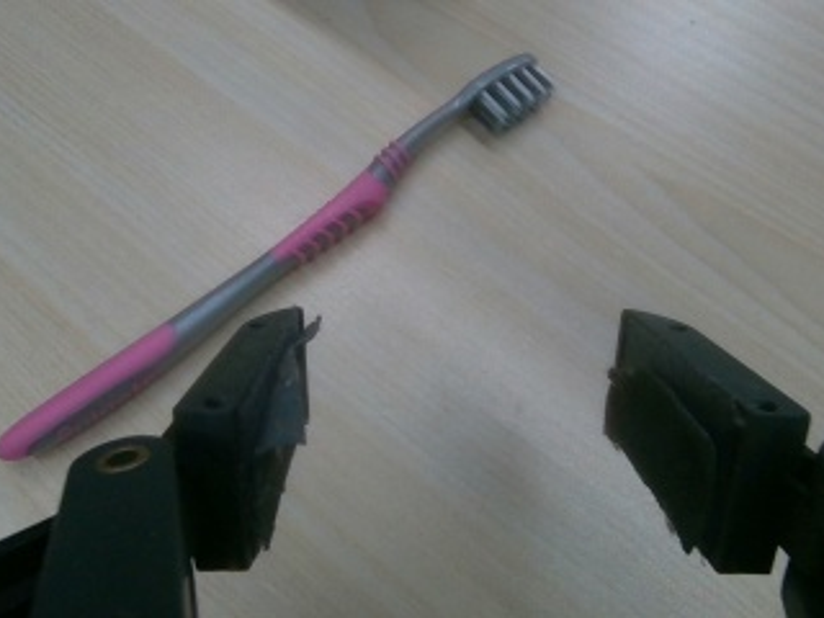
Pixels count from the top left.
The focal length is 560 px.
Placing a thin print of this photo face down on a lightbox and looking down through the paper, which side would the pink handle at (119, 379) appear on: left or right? right
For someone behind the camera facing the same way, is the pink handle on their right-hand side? no
